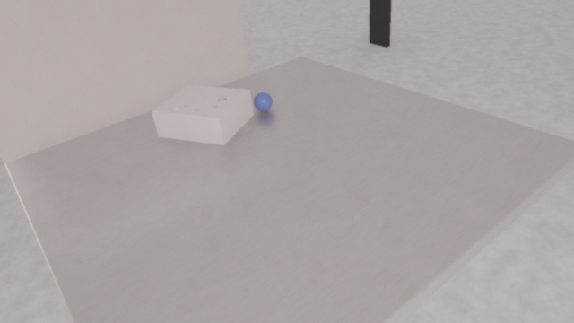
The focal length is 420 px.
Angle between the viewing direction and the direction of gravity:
58 degrees
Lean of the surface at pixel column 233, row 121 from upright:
0 degrees
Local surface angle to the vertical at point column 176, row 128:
0 degrees
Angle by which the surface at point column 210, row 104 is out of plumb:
90 degrees
